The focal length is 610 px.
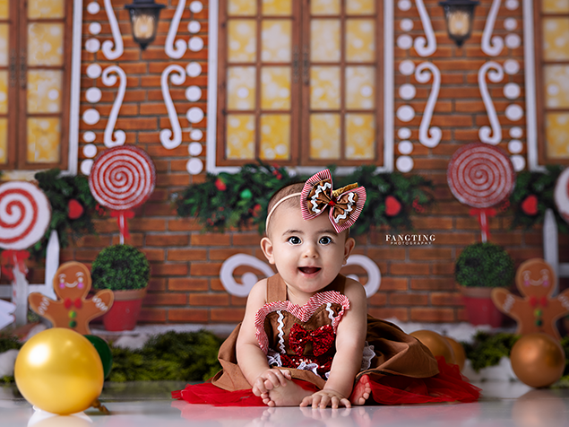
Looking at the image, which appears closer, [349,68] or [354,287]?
[354,287]

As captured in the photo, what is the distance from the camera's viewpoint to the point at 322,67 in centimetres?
353

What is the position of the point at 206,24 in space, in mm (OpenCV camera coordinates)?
(-451, -1093, 3551)

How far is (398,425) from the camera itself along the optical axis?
1.50m

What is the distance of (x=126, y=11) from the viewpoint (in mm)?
3579

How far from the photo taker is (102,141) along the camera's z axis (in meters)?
3.53

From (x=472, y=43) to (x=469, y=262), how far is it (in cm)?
127

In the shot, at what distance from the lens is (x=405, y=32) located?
3510 mm

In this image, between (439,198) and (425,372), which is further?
(439,198)

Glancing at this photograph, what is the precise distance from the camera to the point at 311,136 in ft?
11.5

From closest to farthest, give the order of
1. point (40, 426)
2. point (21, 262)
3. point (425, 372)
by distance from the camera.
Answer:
point (40, 426), point (425, 372), point (21, 262)

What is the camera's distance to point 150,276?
3.46 m

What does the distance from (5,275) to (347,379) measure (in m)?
2.39

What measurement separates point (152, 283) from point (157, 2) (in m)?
1.62

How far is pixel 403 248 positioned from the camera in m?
3.45

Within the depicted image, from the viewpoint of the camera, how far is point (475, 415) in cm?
169

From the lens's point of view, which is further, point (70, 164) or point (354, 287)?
point (70, 164)

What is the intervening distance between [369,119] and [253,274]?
1111 millimetres

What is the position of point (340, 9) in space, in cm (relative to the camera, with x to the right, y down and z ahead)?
(33, -118, 353)

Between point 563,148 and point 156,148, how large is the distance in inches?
92.4

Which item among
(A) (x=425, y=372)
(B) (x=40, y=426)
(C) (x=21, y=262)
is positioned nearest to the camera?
(B) (x=40, y=426)

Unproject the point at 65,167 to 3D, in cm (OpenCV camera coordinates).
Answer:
(-124, -26, 352)

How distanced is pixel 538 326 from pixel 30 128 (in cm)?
303
